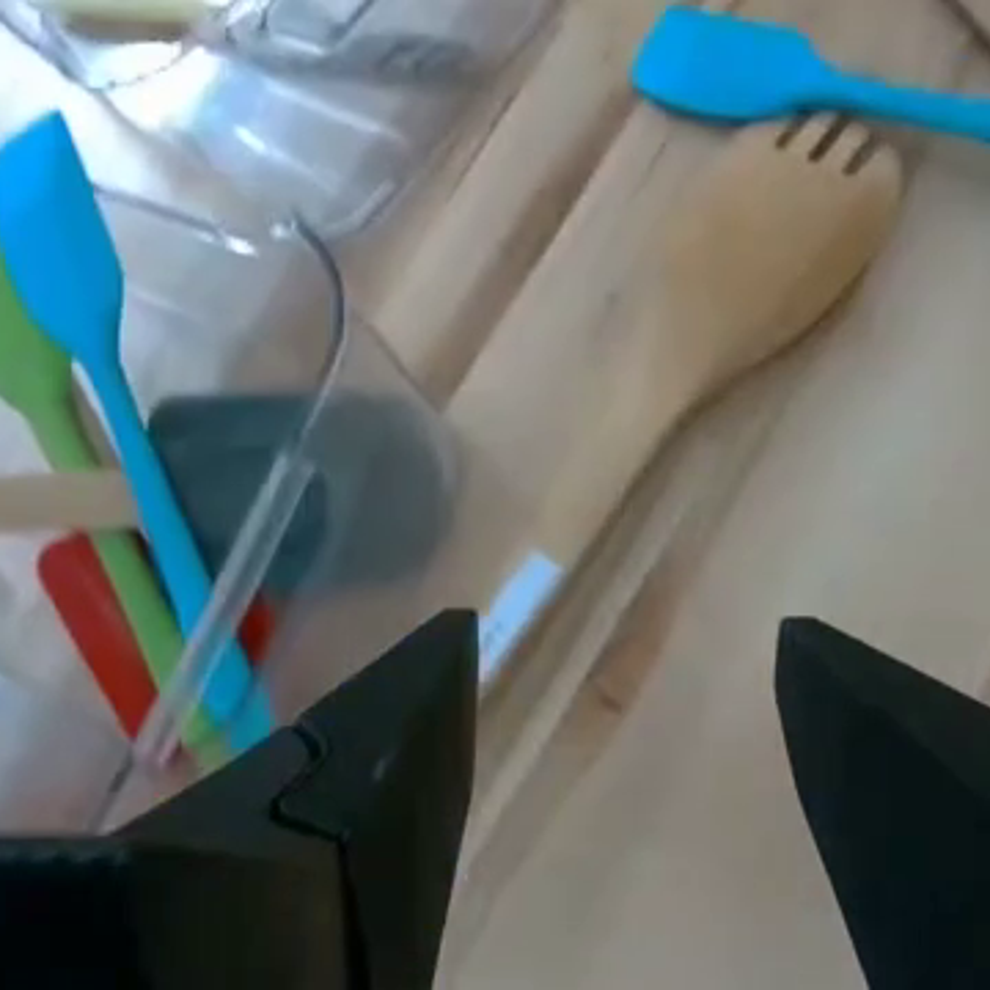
Cropping away the half of the image with the wooden fork at <754, 262>, which half would be kept, left or right?
Answer:
left
Which of the image's two halves, left or right, should you print if you want the wooden fork at <754, 262> out of the print?
Answer:
left
